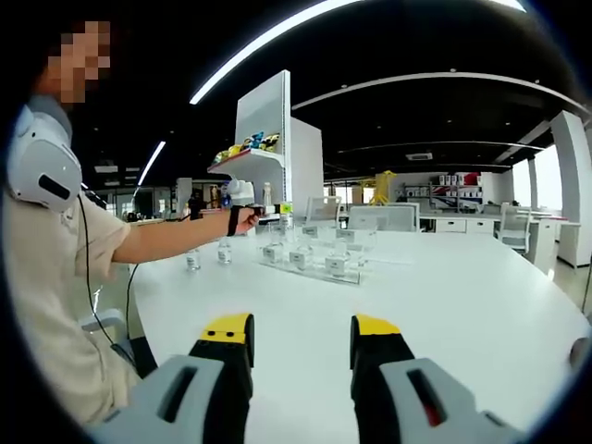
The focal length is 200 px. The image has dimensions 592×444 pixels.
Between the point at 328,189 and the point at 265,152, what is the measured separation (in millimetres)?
4613

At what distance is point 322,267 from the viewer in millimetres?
458

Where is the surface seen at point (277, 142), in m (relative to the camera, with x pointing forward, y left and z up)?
(1.358, 0.185, 0.594)

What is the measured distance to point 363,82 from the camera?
226.1 cm

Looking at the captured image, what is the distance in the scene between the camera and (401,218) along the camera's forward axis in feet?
3.721

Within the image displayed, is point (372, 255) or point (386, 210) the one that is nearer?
point (372, 255)

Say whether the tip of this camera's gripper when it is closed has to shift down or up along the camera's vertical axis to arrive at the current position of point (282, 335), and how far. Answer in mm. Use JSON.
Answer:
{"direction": "down", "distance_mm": 101}

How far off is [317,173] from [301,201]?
77.7 centimetres

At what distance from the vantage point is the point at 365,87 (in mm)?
2473

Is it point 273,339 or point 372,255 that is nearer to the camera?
point 273,339

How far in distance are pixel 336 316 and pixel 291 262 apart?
248 millimetres

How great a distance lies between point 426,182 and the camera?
17.452ft

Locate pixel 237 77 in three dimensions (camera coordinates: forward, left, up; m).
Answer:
(2.173, 0.969, 2.154)

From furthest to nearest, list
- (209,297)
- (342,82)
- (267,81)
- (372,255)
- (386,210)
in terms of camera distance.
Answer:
(342,82), (267,81), (386,210), (372,255), (209,297)

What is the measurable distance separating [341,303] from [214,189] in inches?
58.99

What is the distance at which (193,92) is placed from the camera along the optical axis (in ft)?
6.439

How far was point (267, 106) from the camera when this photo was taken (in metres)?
1.409

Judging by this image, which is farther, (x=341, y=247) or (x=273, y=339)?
(x=341, y=247)

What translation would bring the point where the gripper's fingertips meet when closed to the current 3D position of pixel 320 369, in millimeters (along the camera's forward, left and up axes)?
(42, -8, -106)

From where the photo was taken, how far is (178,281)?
1.340 feet

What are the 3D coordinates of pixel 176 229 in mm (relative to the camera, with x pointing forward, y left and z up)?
(398, 303, -16)

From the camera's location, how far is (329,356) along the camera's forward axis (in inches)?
7.53

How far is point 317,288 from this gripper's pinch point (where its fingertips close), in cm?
28.6

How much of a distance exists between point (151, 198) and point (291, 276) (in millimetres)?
6864

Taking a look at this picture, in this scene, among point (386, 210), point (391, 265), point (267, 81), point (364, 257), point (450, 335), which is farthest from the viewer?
point (267, 81)

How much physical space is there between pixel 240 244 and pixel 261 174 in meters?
0.751

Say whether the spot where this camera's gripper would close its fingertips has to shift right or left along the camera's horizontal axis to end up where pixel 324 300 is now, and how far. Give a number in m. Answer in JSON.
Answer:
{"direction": "right", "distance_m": 0.028}
